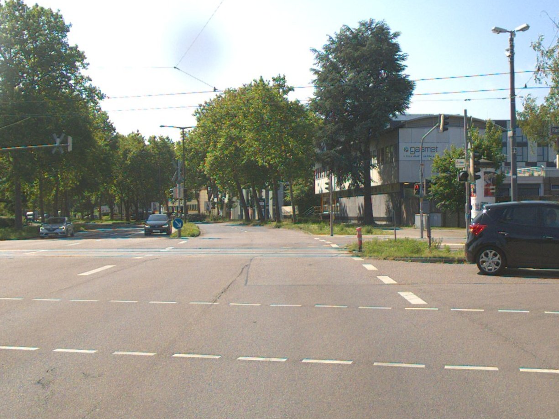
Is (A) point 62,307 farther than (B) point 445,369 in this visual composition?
Yes

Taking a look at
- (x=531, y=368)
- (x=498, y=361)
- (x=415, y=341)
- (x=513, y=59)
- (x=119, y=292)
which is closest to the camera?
(x=531, y=368)

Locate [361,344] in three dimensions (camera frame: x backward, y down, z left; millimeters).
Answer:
(-8189, 1444, -918)

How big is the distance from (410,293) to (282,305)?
260 cm

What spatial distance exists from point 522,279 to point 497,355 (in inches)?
319

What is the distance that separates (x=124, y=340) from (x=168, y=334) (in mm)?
556

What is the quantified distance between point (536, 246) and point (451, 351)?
350 inches

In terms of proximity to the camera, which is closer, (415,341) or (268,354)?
(268,354)

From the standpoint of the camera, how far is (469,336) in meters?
8.69

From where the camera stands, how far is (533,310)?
35.5 ft

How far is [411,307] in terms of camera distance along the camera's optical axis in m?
11.2

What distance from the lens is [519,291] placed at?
13150mm

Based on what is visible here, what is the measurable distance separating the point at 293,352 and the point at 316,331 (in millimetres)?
1220

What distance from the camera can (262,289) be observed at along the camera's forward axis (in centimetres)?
1388

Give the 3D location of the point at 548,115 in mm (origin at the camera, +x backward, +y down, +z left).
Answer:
(-46457, -5813, -17308)

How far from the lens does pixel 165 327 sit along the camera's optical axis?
9690 mm

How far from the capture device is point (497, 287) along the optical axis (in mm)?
13608

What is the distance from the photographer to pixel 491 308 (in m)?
10.9

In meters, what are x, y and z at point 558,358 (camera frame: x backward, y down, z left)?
(-7.30, 1.44, -2.82)

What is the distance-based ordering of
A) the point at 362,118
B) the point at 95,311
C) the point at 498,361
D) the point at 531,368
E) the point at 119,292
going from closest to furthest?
the point at 531,368 < the point at 498,361 < the point at 95,311 < the point at 119,292 < the point at 362,118

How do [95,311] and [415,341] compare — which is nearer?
[415,341]

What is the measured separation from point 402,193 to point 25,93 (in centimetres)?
3306

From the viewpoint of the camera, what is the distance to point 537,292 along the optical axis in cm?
1283
